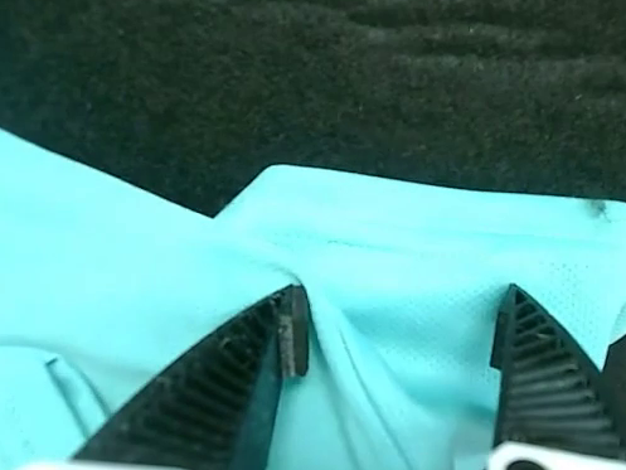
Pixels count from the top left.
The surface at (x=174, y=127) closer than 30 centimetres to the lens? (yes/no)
yes
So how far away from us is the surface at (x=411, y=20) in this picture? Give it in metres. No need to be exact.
0.13 metres
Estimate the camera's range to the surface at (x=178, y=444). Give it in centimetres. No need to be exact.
9 centimetres
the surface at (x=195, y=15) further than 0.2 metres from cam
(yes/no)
no
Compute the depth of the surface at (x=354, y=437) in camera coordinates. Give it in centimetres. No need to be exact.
13 centimetres
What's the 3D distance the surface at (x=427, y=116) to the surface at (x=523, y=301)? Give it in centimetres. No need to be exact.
5 centimetres
